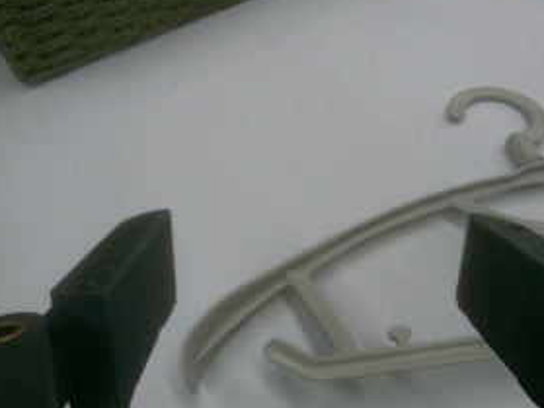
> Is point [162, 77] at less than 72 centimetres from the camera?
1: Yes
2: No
1: Yes
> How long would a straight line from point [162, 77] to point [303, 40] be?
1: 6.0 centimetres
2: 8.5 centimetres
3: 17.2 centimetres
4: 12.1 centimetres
4: 12.1 centimetres
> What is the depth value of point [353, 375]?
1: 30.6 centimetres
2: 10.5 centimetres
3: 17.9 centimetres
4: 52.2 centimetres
3: 17.9 centimetres
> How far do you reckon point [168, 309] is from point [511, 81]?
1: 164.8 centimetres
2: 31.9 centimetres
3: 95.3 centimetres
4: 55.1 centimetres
2: 31.9 centimetres
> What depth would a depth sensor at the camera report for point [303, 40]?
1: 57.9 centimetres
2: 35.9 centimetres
2: 35.9 centimetres
